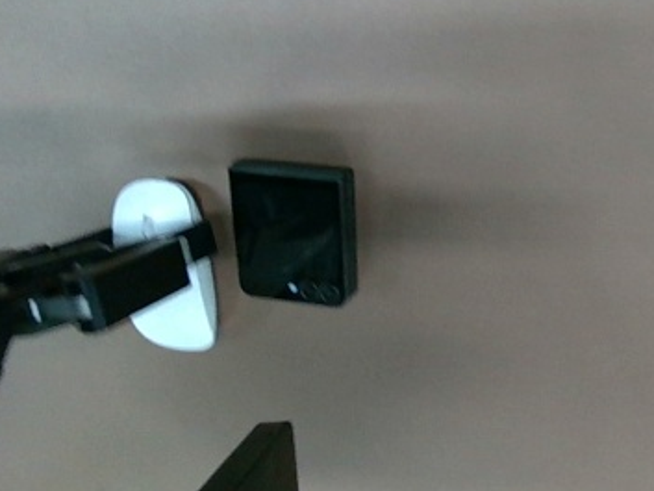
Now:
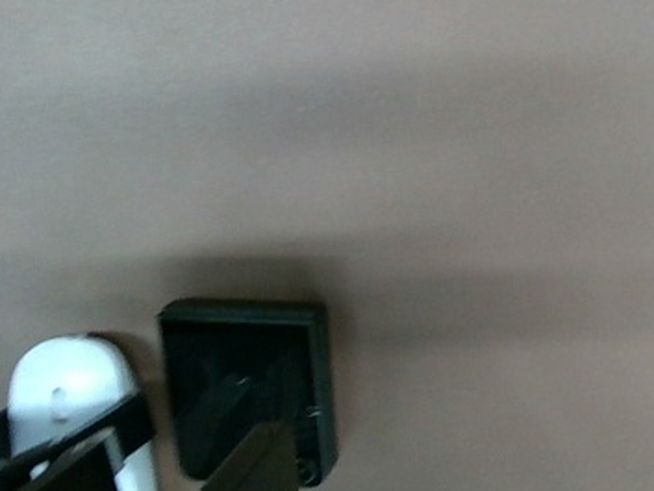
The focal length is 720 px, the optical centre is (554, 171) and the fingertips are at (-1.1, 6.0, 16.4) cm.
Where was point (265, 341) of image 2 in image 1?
[307, 190]
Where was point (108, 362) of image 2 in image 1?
[182, 198]
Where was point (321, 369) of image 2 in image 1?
[348, 216]
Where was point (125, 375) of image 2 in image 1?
[194, 208]
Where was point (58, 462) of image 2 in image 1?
[142, 248]
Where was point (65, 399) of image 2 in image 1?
[151, 221]
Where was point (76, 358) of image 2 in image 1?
[159, 194]
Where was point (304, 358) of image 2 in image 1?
[336, 204]
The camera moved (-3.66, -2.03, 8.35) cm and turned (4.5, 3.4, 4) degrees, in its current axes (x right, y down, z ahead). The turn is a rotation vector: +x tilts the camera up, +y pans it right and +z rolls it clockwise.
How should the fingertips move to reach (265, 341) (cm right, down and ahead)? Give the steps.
Match in image 1: (307, 190)
Lens distortion: small
Without the rotation = (307, 190) rotated by (-4.5, -3.4, -4) degrees = (261, 267)
Shift in y = 267 − 341 = -74 px
Pixels from centre = 267 − 171 = 96 px
Depth = (focal length × move down − pixels from centre × move ahead) / shift = (720 × (-2.03) − 96 × 8.35) / (-74) = (-1461.6 − 801.6) / (-74) = -2263.2 / (-74) = 30.6 cm
Right of the camera ≈ -12.4 cm
Down from the camera ≈ 7.3 cm
From the fingertips = (right, down, depth) − fingertips = (-12.4, 7.3, 30.6) − (-1.1, 6.0, 16.4) = (-11.3, 1.3, 14.2) cm
Would the fingertips close on that exact spot? no
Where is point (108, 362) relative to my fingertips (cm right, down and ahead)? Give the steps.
Match in image 1: (182, 198)
Lens distortion: small
Without the rotation = (182, 198) rotated by (-4.5, -3.4, -4) degrees = (128, 285)
Shift in y = 285 − 362 = -77 px
Pixels from centre = 285 − 171 = 114 px
Depth = (focal length × move down − pixels from centre × move ahead) / shift = (720 × (-2.03) − 114 × 8.35) / (-77) = (-1461.6 − 951.9) / (-77) = -2413.5 / (-77) = 31.3 cm
Right of the camera ≈ -19.7 cm
Down from the camera ≈ 8.4 cm
From the fingertips = (right, down, depth) − fingertips = (-19.7, 8.4, 31.3) − (-1.1, 6.0, 16.4) = (-18.6, 2.4, 14.9) cm
Would the fingertips close on that exact spot? no
